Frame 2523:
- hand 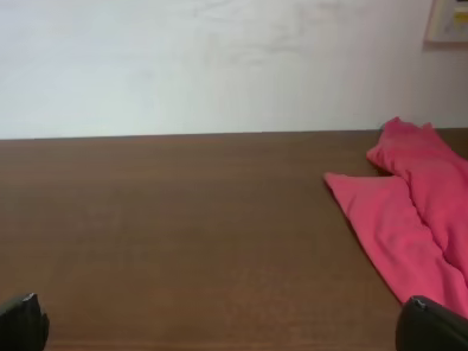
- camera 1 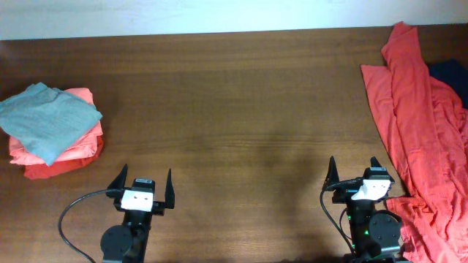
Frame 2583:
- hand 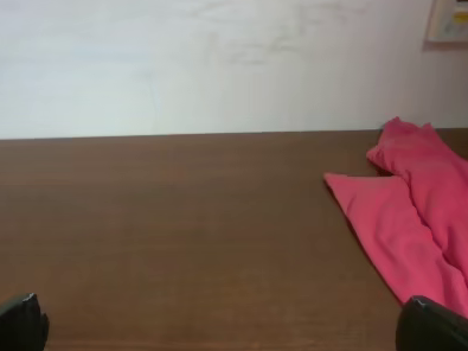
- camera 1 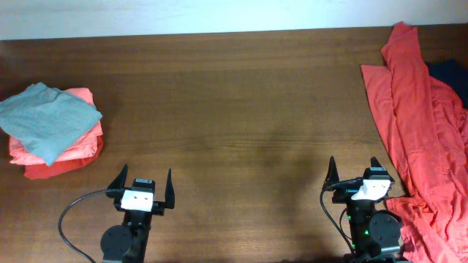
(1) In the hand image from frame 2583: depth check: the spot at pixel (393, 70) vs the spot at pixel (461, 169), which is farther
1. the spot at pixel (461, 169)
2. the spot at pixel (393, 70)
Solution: 2
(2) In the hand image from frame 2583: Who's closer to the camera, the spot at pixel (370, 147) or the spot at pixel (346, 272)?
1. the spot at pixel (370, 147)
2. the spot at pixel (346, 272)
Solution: 2
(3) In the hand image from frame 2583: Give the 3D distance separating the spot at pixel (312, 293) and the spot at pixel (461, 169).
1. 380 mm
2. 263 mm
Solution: 2
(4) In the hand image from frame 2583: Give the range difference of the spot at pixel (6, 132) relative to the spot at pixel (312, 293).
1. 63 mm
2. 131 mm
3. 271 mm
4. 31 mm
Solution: 3
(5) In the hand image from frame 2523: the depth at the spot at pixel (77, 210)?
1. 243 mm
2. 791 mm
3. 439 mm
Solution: 3
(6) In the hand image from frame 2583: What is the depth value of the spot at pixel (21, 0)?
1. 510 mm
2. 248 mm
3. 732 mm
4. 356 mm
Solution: 1
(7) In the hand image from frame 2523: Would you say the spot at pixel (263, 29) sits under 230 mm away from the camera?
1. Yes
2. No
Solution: 2
